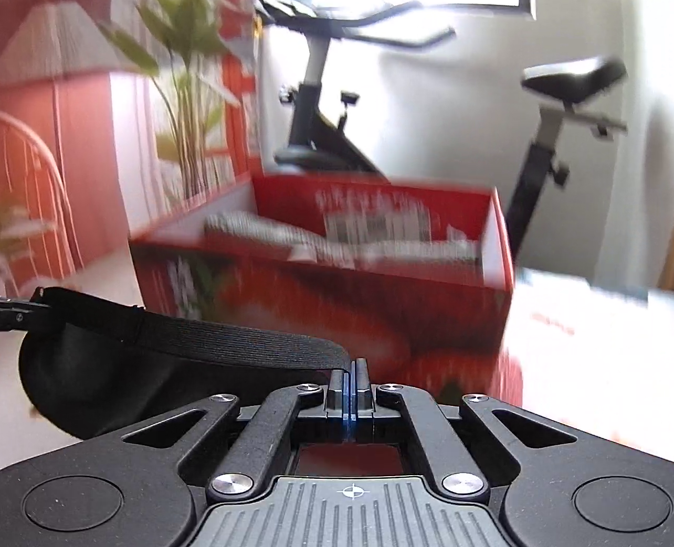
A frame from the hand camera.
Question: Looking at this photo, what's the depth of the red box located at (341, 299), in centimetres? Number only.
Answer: 25

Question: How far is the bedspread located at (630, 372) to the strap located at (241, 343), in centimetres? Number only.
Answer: 36

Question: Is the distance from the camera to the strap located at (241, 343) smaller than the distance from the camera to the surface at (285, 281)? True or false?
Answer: true

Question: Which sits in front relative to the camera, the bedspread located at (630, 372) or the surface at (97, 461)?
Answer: surface at (97, 461)

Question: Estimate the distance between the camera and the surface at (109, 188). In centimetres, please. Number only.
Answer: 57

